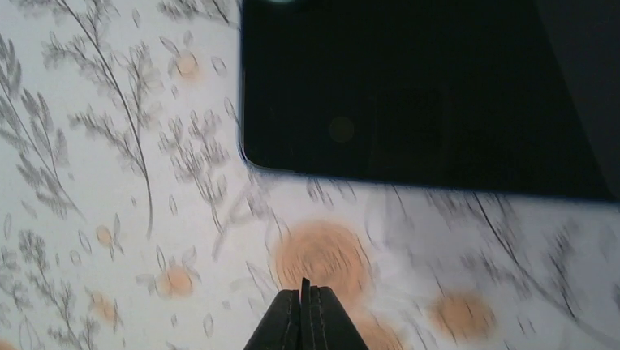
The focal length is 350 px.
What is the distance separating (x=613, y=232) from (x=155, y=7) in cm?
18.0

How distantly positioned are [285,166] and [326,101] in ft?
0.090

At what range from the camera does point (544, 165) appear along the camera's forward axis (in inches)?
4.25

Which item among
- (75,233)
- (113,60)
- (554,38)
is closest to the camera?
(554,38)

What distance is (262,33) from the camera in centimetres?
12.1

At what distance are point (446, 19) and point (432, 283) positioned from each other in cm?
9.1

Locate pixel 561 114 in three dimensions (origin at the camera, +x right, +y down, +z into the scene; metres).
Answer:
(0.074, -0.018, 0.104)

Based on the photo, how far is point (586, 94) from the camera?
10.2 centimetres

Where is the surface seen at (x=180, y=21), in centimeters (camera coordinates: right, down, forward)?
(-5.0, -5.9, 13.3)

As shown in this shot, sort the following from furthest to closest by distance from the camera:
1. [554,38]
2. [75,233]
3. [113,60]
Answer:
[75,233]
[113,60]
[554,38]

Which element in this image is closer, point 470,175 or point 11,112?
point 470,175

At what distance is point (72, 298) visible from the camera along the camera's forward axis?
17.0cm

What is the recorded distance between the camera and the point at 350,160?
0.121 meters

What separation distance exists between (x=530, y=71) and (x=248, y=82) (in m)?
0.090

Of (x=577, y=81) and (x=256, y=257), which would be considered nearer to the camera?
(x=577, y=81)

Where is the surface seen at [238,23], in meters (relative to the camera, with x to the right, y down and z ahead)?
(-0.026, -0.055, 0.128)

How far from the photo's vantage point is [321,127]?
0.399 feet

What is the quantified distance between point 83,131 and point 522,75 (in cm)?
17.0

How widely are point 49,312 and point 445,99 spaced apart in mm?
213

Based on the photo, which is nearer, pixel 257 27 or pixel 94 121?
pixel 257 27

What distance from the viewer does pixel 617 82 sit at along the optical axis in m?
0.100

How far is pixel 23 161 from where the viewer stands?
0.161m

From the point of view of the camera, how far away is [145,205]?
151 millimetres
